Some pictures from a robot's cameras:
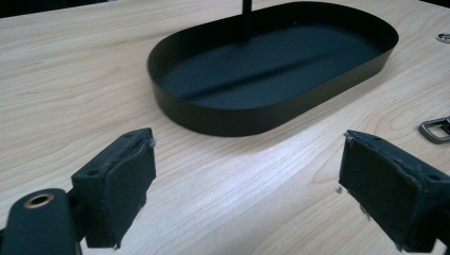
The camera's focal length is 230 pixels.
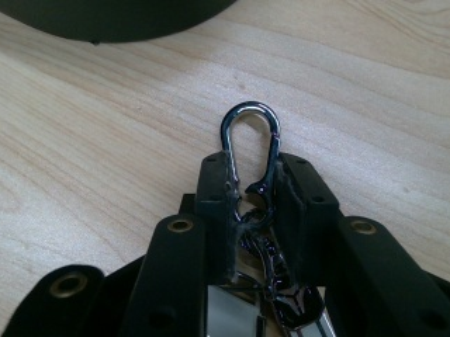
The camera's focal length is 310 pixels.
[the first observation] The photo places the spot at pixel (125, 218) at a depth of 7.3 cm.
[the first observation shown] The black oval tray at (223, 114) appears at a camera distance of 17.1 cm.
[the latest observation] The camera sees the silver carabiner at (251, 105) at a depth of 11.5 cm.
